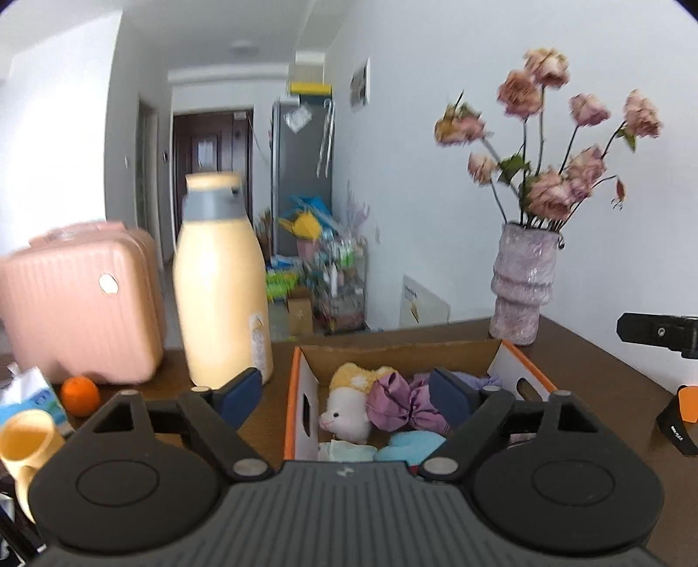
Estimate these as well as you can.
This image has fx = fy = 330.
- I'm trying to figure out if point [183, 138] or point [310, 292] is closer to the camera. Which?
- Point [310, 292] is closer to the camera.
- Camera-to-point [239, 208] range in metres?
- Approximately 0.404 m.
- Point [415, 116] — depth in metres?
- 1.342 m or so.
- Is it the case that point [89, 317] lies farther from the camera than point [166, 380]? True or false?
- false
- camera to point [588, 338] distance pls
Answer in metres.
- Maybe 0.610 m.
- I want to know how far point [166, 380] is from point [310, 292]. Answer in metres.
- About 1.818 m, straight-line.
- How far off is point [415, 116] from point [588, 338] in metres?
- Looks like 1.208 m.
